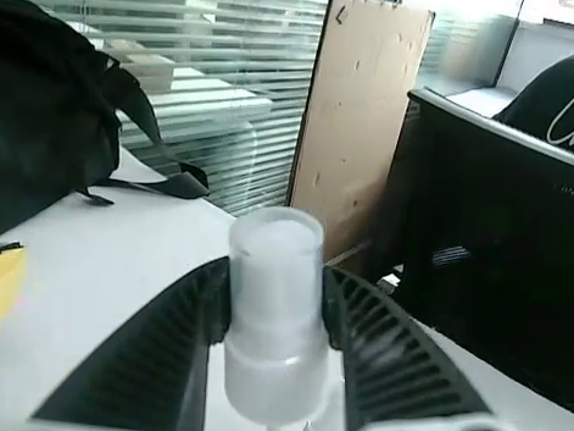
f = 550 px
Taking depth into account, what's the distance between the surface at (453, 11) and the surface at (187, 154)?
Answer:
about 96.8 cm
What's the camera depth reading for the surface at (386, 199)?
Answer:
about 170.8 cm
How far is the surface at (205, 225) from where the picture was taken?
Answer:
about 64.4 cm
